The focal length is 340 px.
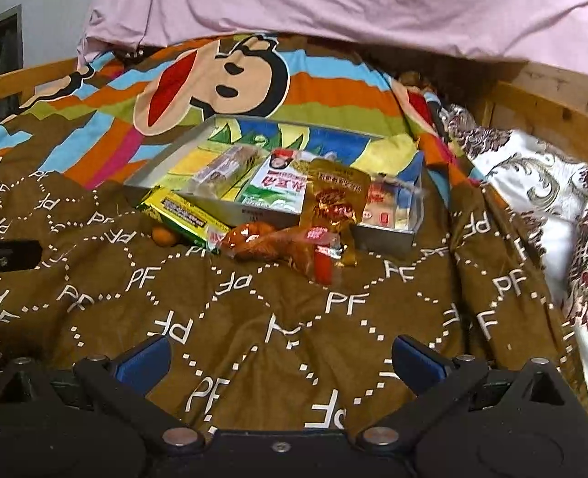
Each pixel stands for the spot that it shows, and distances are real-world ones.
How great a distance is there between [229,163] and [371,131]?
0.259 meters

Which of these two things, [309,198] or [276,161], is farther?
[276,161]

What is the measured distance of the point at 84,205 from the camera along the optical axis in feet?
1.179

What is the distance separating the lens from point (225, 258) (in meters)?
0.313

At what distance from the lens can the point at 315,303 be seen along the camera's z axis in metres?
0.260

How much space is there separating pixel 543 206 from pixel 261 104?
0.505m

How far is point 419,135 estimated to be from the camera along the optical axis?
0.517 m

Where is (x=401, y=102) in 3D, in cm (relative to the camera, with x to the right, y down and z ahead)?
(20.2, -25.8, 58.8)

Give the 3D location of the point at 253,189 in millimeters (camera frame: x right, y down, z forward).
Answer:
(-46, -57, 389)

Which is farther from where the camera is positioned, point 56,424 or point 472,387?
point 472,387

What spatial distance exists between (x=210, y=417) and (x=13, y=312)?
0.184 meters

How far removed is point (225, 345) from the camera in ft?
0.738

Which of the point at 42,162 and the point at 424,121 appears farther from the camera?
the point at 424,121

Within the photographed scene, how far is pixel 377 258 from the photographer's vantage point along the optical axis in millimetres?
322

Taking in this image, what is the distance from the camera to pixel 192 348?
0.227 m

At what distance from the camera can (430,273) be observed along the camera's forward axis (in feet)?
1.008

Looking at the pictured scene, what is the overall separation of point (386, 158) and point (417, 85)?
338 mm
